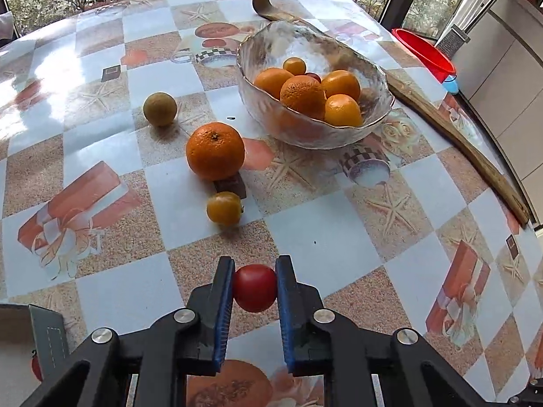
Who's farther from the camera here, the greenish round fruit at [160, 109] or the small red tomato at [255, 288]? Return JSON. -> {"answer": "greenish round fruit"}
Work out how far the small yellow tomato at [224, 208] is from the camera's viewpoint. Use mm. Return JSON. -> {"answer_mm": 159}
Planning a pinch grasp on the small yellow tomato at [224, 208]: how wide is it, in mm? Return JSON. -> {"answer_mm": 22}
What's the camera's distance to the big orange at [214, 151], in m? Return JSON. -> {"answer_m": 0.163}
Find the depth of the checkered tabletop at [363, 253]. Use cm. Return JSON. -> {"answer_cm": 17.5}
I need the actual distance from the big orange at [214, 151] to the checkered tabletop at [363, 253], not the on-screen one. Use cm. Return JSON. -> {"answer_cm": 12.1}
